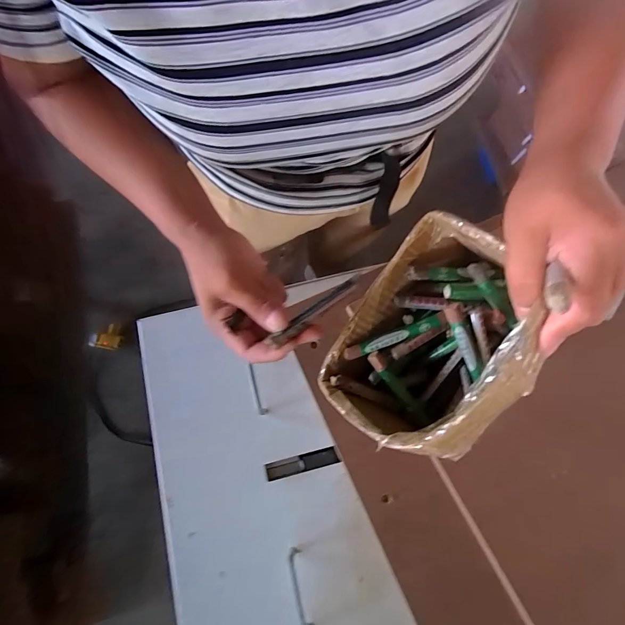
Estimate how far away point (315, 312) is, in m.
0.30
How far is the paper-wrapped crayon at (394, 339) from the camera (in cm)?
34.5
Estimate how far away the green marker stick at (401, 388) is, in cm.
35.4
